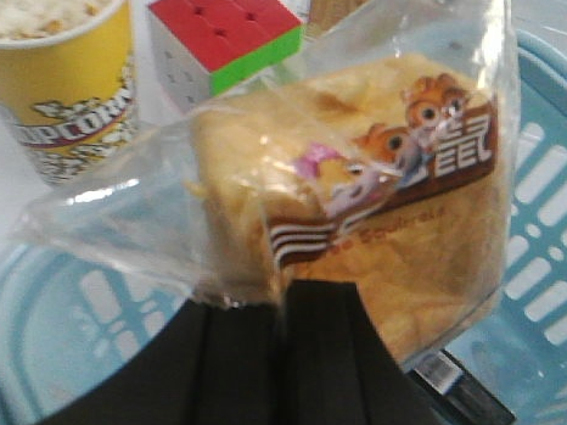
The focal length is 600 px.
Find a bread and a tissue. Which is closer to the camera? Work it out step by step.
Bread: pixel (375, 202), depth: about 11.8 cm
Tissue: pixel (466, 395), depth: about 34.4 cm
Compare the depths: 11.8 < 34.4
Closer: bread
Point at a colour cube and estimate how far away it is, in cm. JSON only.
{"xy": [223, 32], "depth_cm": 45.7}
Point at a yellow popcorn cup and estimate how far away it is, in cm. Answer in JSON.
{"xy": [40, 44], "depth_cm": 32.8}
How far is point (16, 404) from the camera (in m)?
0.217
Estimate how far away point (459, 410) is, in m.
0.339
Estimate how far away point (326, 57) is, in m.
0.135
